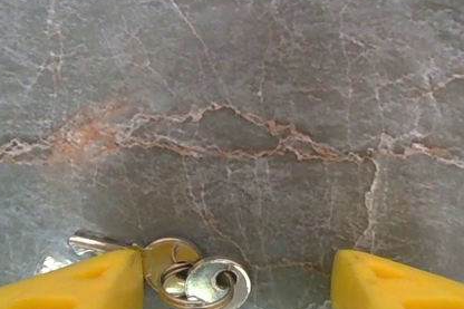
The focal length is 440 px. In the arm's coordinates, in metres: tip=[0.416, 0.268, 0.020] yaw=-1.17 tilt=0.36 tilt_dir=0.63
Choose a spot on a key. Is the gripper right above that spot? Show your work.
Key: pixel (193, 280)
Going straight down, the gripper lands at: (238, 269)
Error right in the image ≈ -0.010 m
Error up in the image ≈ -0.002 m
Image right, in the arm's axes = (cos(yaw), sin(yaw)) = (cos(-1.17), sin(-1.17)) = (0.390, -0.921)
Image up, in the arm's axes = (-sin(yaw), cos(yaw)) = (0.921, 0.390)
Move = error right × image right + error up × image up = -0.010 × (0.390, -0.921) + (-0.002) × (0.921, 0.390) = (-0.006, 0.008) m
Target = tip + move = (0.416, 0.268) + (-0.006, 0.008) = (0.410, 0.276) m
Distance to move = √((-0.006)² + 0.008²) = 0.010 m
Lined up (within 0.02 m)? 0.010 < 0.02, so yes
